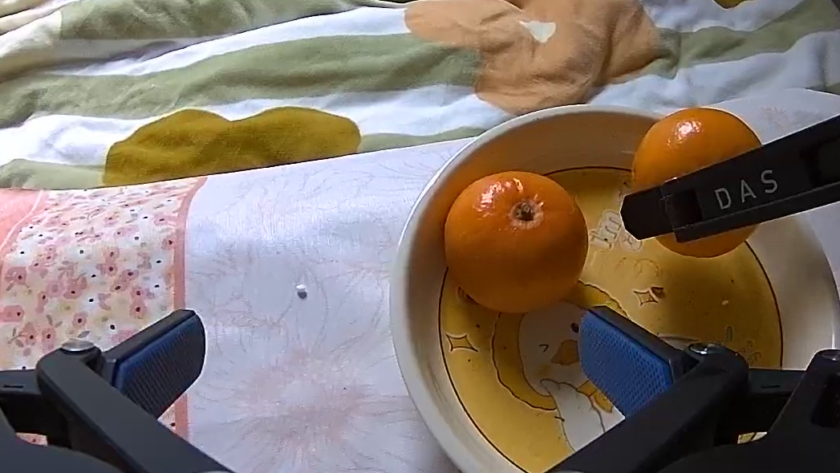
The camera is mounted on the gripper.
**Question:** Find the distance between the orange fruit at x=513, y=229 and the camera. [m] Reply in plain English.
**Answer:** Relative to the camera, the orange fruit at x=513, y=229 sits at a depth of 0.223 m.

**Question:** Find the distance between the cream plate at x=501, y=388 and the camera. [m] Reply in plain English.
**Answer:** Relative to the camera, the cream plate at x=501, y=388 sits at a depth of 0.228 m.

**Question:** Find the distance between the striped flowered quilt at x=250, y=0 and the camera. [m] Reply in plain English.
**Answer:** Relative to the camera, the striped flowered quilt at x=250, y=0 sits at a depth of 0.674 m.

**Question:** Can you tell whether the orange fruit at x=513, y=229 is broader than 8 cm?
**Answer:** no

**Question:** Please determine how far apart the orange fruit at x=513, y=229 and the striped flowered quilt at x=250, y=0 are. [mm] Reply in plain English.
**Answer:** distance from the orange fruit at x=513, y=229 to the striped flowered quilt at x=250, y=0 is roughly 549 mm

